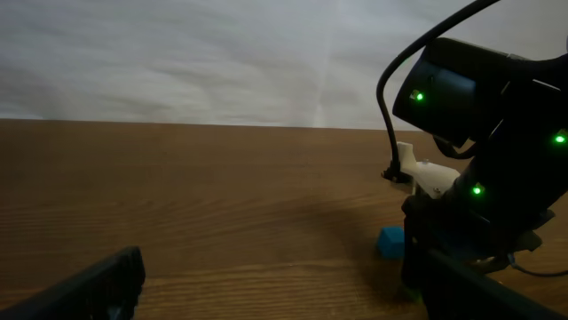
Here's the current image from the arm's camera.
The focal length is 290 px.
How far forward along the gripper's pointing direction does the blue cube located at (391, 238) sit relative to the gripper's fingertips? 20.3 cm.
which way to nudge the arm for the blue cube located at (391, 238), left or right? Right.
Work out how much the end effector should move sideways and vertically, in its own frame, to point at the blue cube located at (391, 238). 12.4 cm right, 16.2 cm down.
